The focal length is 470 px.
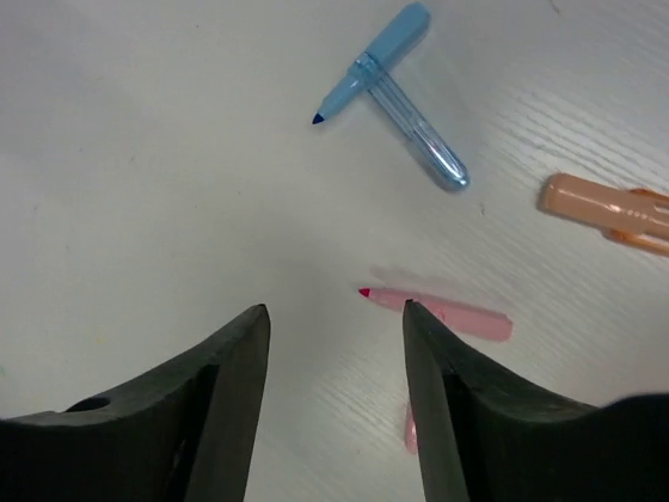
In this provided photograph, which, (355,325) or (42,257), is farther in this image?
(42,257)

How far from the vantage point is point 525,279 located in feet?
0.795

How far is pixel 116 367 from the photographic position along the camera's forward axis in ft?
1.029

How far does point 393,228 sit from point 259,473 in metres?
0.172

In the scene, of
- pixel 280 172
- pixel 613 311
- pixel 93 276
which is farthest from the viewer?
pixel 93 276

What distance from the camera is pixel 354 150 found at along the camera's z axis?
261 mm

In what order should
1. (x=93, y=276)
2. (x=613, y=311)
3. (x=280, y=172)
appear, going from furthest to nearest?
(x=93, y=276)
(x=280, y=172)
(x=613, y=311)

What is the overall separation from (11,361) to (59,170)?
14.0cm

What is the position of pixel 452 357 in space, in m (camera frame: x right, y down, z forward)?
(0.024, 0.022, 0.096)

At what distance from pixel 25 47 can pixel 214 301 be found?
8.28 inches

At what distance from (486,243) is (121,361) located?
242mm

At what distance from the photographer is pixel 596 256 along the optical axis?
0.232 metres

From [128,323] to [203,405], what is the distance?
24.9cm

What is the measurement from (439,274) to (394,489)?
5.03 inches

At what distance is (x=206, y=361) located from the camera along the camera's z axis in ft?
0.318

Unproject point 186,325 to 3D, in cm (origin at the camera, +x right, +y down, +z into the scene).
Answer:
(-9.2, 4.7, 29.7)

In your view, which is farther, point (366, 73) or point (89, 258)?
point (89, 258)

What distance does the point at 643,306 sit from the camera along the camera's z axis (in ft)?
0.748

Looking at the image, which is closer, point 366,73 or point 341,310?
point 366,73

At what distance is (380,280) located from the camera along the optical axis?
10.34 inches

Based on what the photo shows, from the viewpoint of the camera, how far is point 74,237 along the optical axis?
12.38 inches

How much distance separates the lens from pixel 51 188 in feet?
1.038

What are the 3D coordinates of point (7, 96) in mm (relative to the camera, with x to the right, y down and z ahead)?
(-218, -103, 320)
